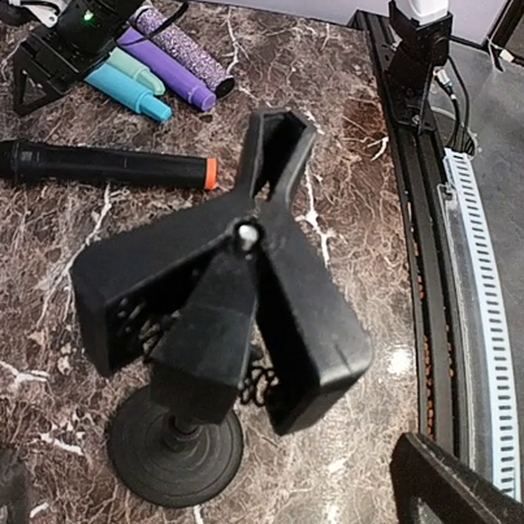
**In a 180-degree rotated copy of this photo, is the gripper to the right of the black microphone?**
no

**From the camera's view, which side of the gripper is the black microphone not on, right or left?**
right

